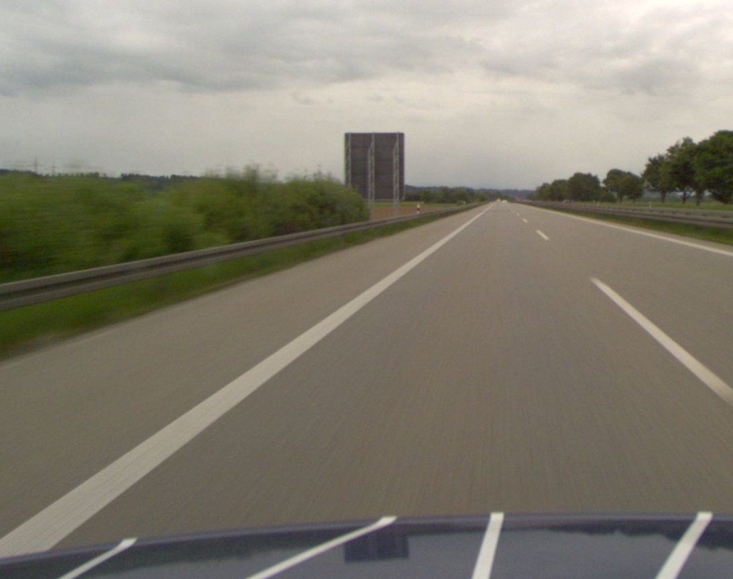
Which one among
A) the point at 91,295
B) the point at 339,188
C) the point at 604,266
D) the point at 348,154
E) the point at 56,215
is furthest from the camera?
the point at 348,154

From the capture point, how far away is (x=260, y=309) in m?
10.6

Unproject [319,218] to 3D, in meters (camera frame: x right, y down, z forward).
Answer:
(-1.92, -3.31, 29.38)

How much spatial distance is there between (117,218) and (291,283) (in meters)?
5.06

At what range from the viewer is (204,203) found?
22.4m

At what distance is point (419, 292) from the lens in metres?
11.2

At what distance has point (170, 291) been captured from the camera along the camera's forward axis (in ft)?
39.4

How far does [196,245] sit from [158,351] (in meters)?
11.1

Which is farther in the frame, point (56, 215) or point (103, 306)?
point (56, 215)

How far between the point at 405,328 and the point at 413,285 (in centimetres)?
413

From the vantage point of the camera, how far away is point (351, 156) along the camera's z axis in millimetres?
46006

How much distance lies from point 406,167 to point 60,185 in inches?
1202

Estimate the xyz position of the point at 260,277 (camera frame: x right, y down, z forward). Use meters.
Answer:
(-2.19, -0.33, 14.54)

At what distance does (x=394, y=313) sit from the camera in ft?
30.5

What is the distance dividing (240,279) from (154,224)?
4256mm

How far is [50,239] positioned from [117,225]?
5.58 feet

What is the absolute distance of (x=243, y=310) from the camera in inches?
418

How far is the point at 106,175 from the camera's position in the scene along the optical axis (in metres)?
18.6

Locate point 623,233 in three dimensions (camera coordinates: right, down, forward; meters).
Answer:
(10.15, -2.08, 22.75)

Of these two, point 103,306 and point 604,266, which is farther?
point 604,266

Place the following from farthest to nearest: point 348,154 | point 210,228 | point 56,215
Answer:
point 348,154, point 210,228, point 56,215

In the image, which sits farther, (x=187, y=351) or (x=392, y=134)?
(x=392, y=134)

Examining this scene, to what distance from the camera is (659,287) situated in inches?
392
